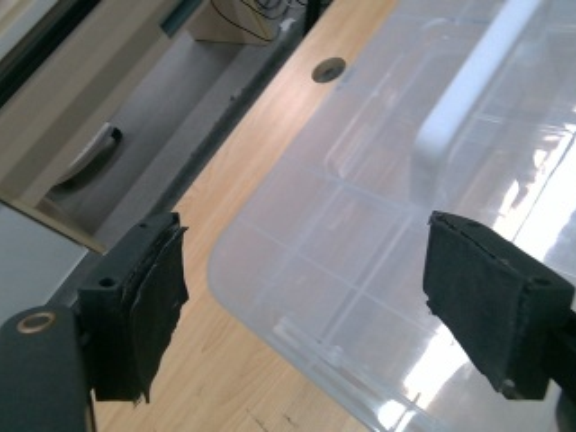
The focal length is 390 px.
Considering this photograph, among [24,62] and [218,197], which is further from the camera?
[24,62]

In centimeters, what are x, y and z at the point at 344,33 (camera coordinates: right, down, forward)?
(8.1, -26.6, 57.2)

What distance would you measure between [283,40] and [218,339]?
61.43 inches

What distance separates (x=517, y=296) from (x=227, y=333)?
0.362 meters

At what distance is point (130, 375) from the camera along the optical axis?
71mm

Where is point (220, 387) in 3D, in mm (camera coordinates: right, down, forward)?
(-66, 167, 375)

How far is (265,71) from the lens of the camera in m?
1.636

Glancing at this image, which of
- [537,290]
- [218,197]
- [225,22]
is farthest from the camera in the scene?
[225,22]

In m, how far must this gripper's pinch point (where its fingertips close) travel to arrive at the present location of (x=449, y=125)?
0.080

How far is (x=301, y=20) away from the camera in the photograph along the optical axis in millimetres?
1699

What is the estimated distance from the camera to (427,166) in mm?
161

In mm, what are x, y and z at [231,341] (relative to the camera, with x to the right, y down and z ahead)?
(-59, 128, 397)

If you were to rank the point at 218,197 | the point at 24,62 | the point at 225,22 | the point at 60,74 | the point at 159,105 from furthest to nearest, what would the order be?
1. the point at 159,105
2. the point at 225,22
3. the point at 60,74
4. the point at 24,62
5. the point at 218,197

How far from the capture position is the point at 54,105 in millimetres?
1201

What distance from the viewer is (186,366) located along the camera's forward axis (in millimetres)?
403

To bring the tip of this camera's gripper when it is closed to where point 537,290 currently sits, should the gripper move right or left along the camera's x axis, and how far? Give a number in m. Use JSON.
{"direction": "right", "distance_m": 0.040}

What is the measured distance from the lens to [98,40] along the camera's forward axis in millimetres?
1238

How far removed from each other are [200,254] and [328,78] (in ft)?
0.961

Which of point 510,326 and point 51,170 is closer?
point 510,326

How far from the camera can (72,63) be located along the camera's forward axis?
3.951 ft

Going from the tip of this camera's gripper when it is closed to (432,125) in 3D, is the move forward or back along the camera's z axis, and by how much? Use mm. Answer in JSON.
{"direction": "forward", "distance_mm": 39}

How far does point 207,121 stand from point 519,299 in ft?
5.436

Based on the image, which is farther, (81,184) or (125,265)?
(81,184)

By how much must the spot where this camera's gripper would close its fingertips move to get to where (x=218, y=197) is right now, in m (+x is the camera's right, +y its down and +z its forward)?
(-0.095, -0.032, 0.397)

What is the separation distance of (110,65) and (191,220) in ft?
3.460

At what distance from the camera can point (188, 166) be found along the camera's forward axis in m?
1.536
